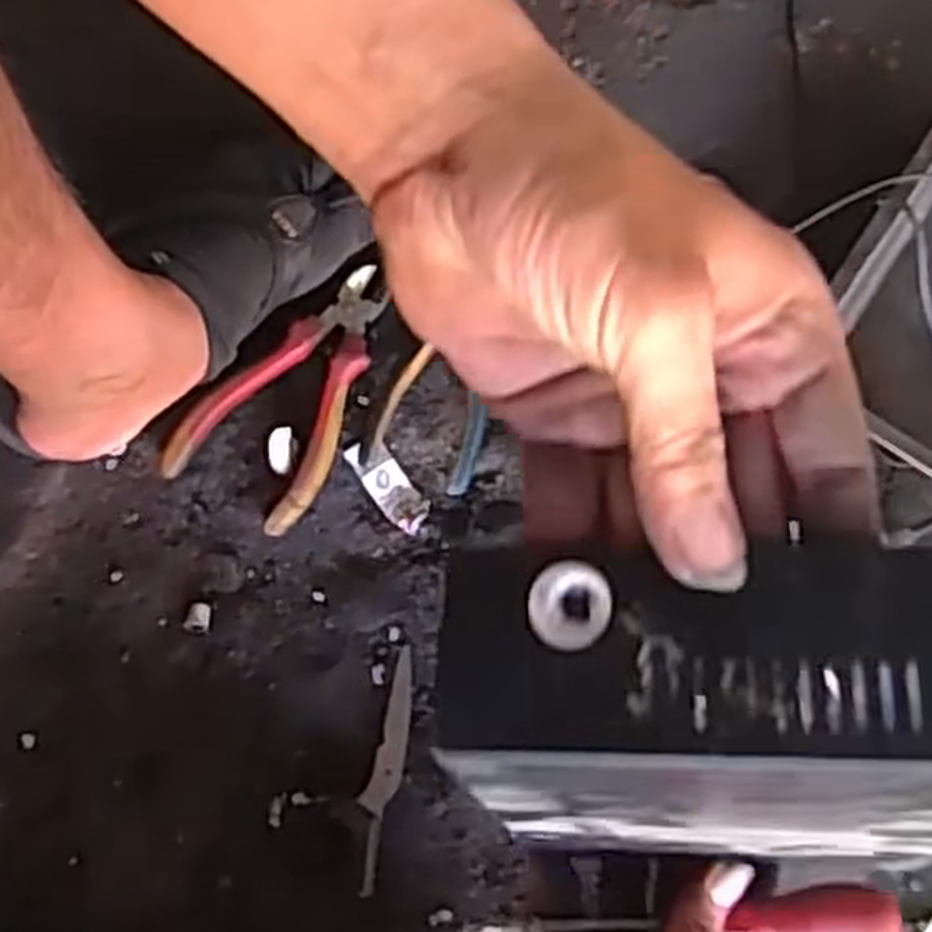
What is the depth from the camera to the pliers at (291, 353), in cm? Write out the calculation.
Edges: (160, 473), (377, 268)
Real span across the line of sight ≈ 18.5 cm
Span in pixels = √((377 − 160)² + (473 − 268)²) = 299 px
Focal length ≈ 1160 px
Distance from the camera = focal length × real span / span in pixels = 1160 × 18.5 / 299 = 71.8 cm
